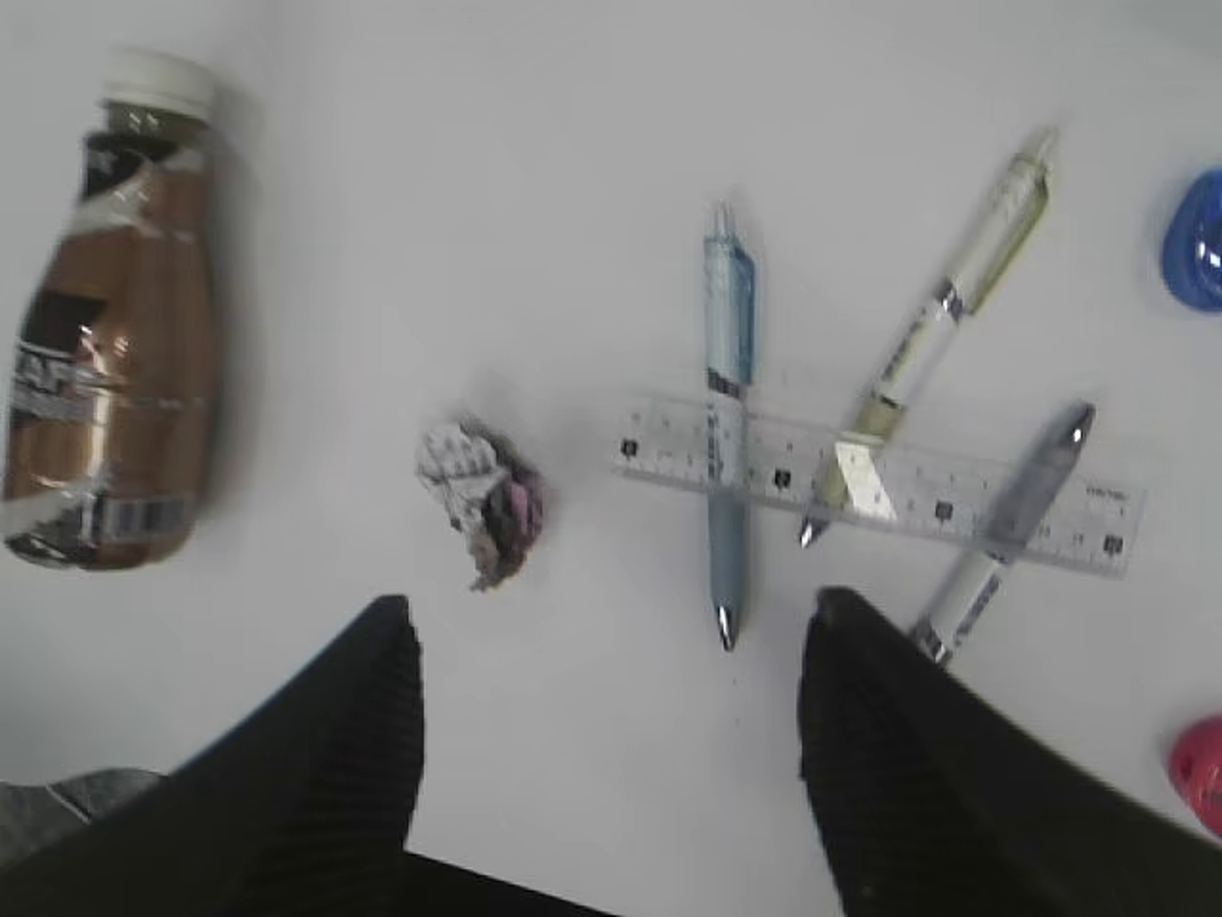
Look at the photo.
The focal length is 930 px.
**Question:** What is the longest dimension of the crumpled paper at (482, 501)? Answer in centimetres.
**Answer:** about 5.3 cm

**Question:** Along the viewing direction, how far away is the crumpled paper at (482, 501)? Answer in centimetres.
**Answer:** about 30.1 cm

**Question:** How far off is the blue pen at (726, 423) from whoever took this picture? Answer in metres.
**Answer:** about 0.302 m

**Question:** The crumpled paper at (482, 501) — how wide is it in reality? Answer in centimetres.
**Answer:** about 3.4 cm

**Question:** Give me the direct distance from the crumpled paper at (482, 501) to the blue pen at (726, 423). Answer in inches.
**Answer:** about 3.3 in

